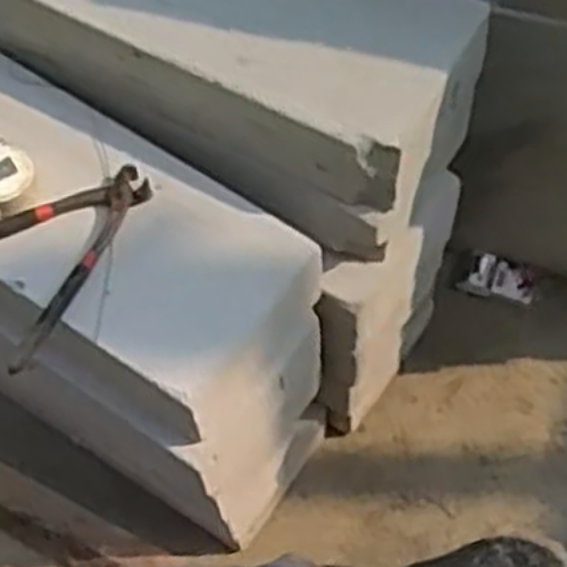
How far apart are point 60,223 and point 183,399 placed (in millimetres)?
219

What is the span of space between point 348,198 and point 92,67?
303 mm

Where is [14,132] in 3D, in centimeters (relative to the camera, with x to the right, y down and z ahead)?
(-27.1, -15.1, 106.1)

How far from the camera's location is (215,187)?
41.05 inches

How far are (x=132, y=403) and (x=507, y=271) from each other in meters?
0.73

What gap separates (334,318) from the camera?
1097 millimetres

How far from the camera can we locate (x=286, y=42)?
0.97 metres

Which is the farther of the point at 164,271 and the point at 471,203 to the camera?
the point at 471,203

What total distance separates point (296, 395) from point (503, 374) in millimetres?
442

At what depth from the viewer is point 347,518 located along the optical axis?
4.560ft

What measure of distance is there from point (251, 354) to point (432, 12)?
0.35 m

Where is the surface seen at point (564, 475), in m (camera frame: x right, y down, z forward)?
(0.385, 0.263, 1.398)

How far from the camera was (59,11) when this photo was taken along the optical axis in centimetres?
102.5

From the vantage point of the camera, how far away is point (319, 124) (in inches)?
36.19

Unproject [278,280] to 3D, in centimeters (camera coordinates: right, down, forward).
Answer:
(-0.5, -0.2, 96.3)

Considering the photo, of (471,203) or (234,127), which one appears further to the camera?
(471,203)

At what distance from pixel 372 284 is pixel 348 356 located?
0.316 feet

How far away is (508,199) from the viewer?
4.692ft

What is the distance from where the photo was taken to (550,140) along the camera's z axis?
4.248ft

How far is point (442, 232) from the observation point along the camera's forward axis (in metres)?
1.20
